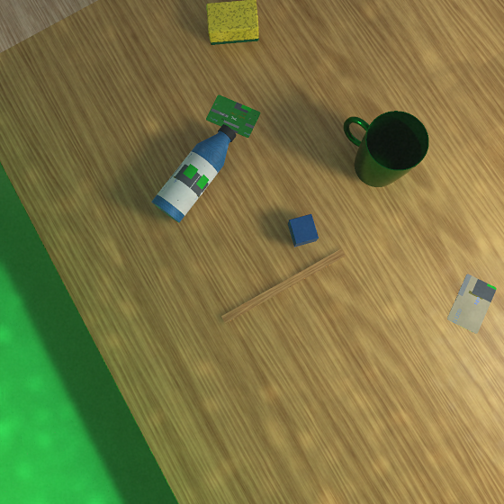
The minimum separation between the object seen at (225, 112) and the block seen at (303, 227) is 17.3 centimetres.
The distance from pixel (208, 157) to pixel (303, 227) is 19.5 centimetres.
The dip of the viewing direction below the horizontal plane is 82°.
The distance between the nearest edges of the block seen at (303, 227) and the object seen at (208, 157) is 14.7 centimetres.
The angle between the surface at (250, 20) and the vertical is 90°.
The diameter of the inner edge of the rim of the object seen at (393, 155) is 9.2 centimetres.
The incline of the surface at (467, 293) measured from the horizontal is 0°.
